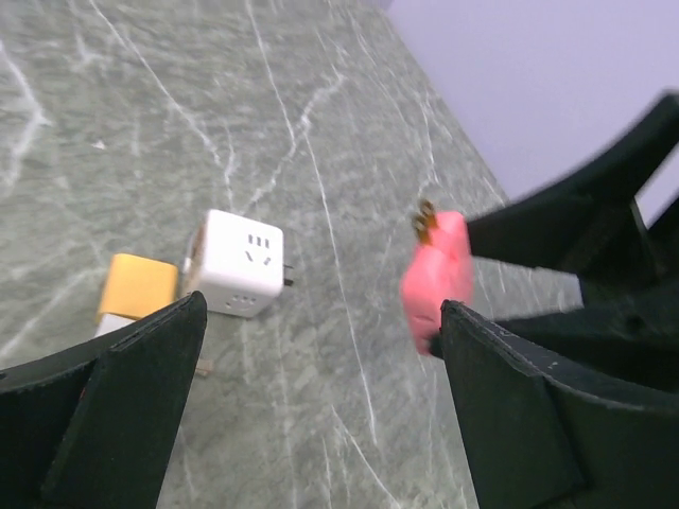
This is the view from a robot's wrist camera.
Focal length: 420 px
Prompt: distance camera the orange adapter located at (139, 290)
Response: 26.0 centimetres

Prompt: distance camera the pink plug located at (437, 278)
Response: 17.9 centimetres

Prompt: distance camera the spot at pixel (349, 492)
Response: 30.6 centimetres

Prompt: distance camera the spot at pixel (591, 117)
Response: 62.5 centimetres

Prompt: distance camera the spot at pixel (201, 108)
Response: 40.2 centimetres

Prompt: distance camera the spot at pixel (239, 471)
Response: 27.0 centimetres

